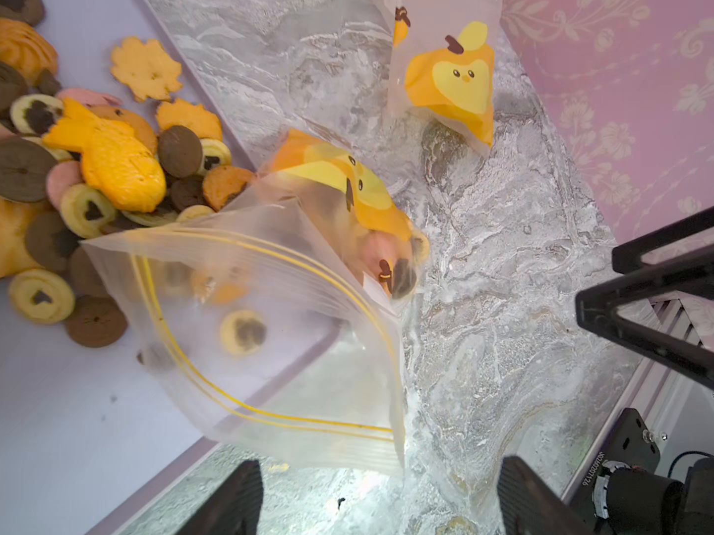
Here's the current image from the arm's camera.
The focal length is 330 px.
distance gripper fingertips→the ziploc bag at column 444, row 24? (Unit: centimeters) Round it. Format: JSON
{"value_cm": 37}
